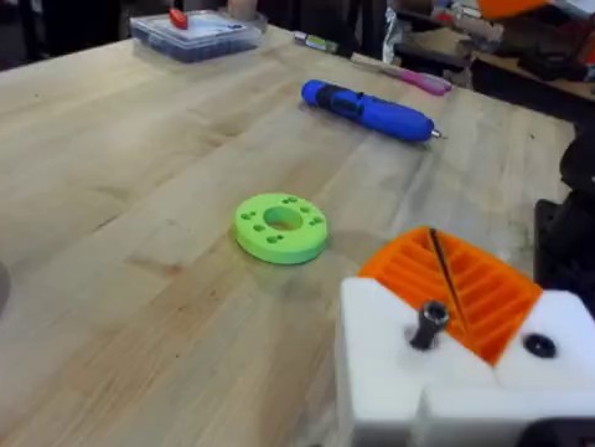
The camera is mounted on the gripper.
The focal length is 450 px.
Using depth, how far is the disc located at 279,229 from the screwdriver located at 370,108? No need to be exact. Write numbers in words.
Two hundred ninety-three millimetres.
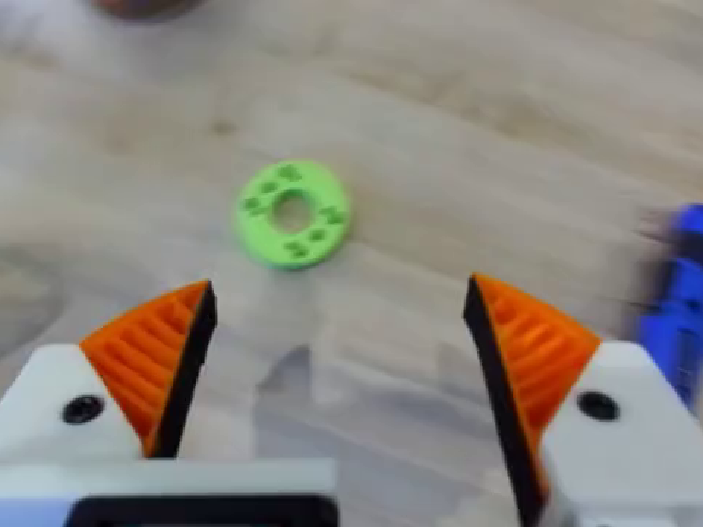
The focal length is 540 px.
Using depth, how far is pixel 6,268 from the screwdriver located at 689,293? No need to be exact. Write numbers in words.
Five hundred thirty millimetres.
